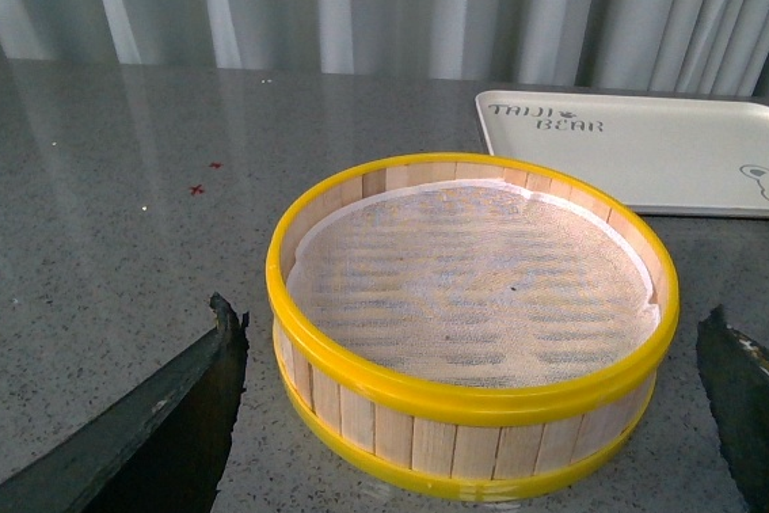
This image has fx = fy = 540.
Could you work out the distance between the tray at column 670, row 155 and the basket at column 438, row 433? Tell me briefly.

Roughly 469mm in a straight line.

the basket, width
Tell me briefly.

Somewhere near 185mm.

Compare the depth of the tray and the basket. Which is farther? Tell me briefly.

The farther one is the tray.

